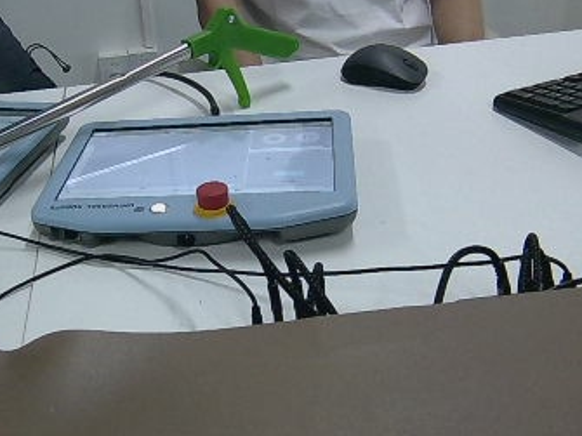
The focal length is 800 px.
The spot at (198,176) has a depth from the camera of seventy-seven centimetres.
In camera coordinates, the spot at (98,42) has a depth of two hundred twenty-eight centimetres.
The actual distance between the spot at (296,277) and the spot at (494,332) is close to fifteen centimetres.
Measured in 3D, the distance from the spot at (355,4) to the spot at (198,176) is seventy-three centimetres.
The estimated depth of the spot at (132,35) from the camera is two hundred twenty-nine centimetres.
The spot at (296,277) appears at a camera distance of fifty-five centimetres.
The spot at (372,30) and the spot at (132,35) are one hundred eight centimetres apart.
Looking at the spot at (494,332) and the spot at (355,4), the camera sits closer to the spot at (494,332).
